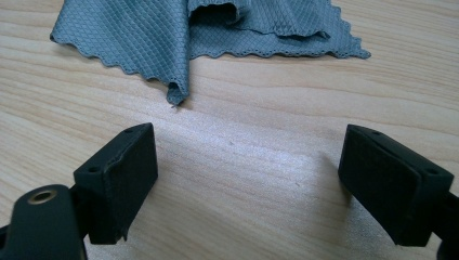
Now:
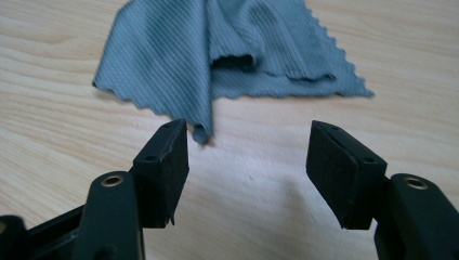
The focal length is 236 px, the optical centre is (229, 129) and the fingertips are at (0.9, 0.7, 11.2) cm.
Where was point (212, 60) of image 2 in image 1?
[190, 11]
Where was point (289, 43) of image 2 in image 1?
out of view
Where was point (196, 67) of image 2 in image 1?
[172, 19]
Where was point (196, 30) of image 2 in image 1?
out of view
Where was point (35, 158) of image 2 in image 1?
out of view
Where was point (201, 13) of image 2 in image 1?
out of view
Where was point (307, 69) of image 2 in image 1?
[298, 26]
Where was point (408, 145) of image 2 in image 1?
[405, 110]
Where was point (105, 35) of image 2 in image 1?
out of view
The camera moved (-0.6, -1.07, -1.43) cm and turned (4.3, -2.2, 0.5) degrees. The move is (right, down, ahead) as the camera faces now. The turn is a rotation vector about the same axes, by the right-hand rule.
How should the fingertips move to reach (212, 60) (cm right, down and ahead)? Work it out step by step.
Same point in image 1: (190, 11)
Lens distortion: small
With the camera's turn undone = (190, 11) rotated by (-4.3, 2.2, -0.5) degrees = (199, 33)
Disparity in y = 33 - 60 = -27 px
Pixels from centre = 33 - 129 = -96 px
Depth = (focal length * move down - pixels from centre * move ahead) / disparity = (236 * (-1.07) - (-96) * (-1.43)) / (-27) = (-252.52 - 137.28) / (-27) = -389.8 / (-27) = 14.4 cm
Right of the camera = (x - centre x) * depth / focal length = (212 - 229) * 14.4 / 236 = -1.0 cm
Down from the camera = (y - centre y) * depth / focal length = (60 - 129) * 14.4 / 236 = -4.2 cm
From the fingertips = (right, down, depth) - fingertips = (-1.0, -4.2, 14.4) - (0.9, 0.7, 11.2) = (-1.9, -4.9, 3.2) cm
Would closing now pinch that exact spot? no
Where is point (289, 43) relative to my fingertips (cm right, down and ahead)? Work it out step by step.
Same point in image 1: out of view, so can't triangulate
Depth ~ 16.0 cm
Right of the camera = (x - centre x) * depth / focal length = (289 - 229) * 16.0 / 236 = 4.1 cm
Down from the camera = (y - centre y) * depth / focal length = (43 - 129) * 16.0 / 236 = -5.8 cm
From the fingertips = (right, down, depth) - fingertips = (4.1, -5.8, 16.0) - (0.9, 0.7, 11.2) = (3.2, -6.5, 4.8) cm
Would closing now pinch that exact spot? no
